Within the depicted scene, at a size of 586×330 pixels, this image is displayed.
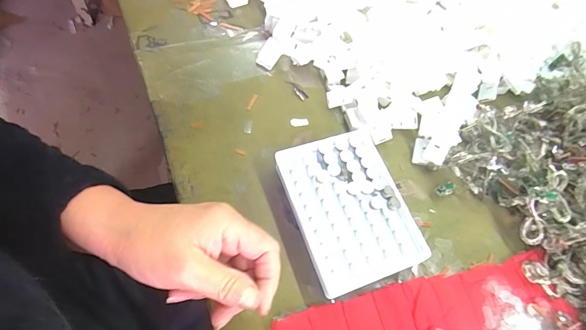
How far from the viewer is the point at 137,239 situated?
22.1 cm

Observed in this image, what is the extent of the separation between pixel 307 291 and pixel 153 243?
0.434 feet

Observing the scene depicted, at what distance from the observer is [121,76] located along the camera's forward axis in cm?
114.9

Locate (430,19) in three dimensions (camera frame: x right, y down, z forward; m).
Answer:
(0.170, -0.180, 0.429)

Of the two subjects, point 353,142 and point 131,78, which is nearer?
point 353,142

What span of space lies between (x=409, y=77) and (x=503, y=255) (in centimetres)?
20.7

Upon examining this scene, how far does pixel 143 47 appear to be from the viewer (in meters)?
0.38

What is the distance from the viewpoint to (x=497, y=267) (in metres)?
0.32

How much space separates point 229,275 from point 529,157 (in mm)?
313

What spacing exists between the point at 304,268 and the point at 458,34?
1.122 ft

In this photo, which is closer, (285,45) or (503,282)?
(503,282)

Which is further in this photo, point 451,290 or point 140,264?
point 451,290

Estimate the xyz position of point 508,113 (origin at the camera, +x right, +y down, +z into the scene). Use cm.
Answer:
(23.0, -5.5, 36.9)

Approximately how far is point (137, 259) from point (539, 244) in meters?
0.34

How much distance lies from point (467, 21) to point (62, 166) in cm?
45.8

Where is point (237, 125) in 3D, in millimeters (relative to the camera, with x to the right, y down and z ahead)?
(-56, -40, 352)

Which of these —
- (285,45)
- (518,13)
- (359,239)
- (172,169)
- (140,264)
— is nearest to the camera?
(140,264)

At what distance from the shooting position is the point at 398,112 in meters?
0.37

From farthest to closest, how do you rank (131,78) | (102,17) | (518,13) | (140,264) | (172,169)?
1. (102,17)
2. (131,78)
3. (518,13)
4. (172,169)
5. (140,264)

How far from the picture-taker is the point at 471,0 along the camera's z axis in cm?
42.9

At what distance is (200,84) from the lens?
369 mm

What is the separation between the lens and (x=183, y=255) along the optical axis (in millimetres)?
216

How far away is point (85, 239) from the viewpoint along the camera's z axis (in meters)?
0.23
